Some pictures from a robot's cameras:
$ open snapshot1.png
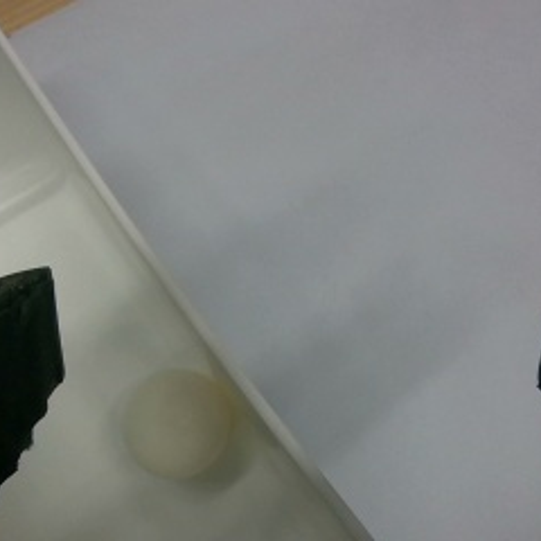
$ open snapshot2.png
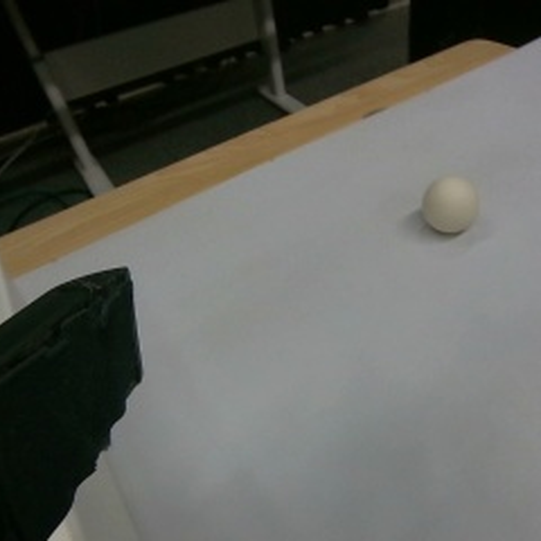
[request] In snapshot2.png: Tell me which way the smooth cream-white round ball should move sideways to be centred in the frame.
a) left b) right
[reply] a
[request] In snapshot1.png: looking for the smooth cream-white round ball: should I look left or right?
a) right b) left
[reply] b
